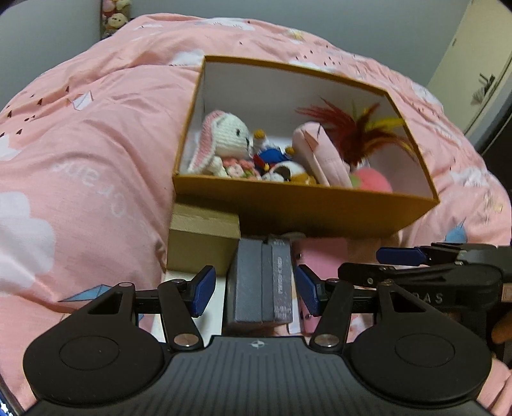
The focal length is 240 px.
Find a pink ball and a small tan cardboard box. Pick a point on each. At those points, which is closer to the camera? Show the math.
Pink ball: at (374, 181), depth: about 28.2 cm
Small tan cardboard box: at (205, 236), depth: about 19.1 cm
Comparison: 19.1 < 28.2
Closer: small tan cardboard box
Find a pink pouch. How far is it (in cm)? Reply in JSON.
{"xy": [323, 156], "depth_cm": 26.7}
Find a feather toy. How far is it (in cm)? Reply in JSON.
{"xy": [355, 128], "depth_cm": 30.1}
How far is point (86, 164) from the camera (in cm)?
16.6
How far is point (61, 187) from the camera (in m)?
0.142
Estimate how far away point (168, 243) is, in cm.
19.1
